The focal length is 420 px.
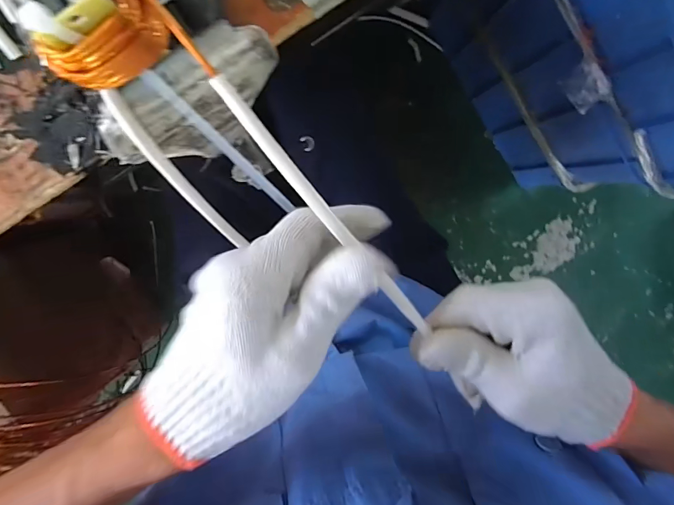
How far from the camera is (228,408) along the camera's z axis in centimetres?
19.6

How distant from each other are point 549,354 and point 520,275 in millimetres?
1102

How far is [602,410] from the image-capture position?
23.3cm

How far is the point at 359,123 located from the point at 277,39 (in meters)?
1.00

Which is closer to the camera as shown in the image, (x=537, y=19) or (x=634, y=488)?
(x=634, y=488)

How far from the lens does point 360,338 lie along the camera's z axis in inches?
17.96

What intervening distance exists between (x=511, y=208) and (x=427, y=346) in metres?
1.09

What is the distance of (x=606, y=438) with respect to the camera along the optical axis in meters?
0.25

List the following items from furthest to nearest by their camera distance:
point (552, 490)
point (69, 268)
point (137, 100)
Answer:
point (69, 268) > point (552, 490) > point (137, 100)

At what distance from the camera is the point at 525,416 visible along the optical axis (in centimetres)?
23.4

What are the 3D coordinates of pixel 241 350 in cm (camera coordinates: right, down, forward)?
(-4.4, 4.5, 19.3)

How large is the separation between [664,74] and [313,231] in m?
0.63

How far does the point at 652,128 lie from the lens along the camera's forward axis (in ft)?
2.07

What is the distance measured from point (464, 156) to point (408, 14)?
0.41 metres

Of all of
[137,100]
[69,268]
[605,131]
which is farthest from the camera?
[69,268]

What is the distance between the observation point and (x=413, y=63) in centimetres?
115.7

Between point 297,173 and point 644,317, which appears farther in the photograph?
point 644,317

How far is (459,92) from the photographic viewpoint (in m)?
1.14

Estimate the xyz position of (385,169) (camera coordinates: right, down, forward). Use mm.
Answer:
(155, -262, 1314)

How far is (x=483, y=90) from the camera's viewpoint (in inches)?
42.36

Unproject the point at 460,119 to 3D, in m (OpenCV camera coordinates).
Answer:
(0.353, -0.378, 1.170)

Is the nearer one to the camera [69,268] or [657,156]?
[657,156]

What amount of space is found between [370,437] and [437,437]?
0.07 m
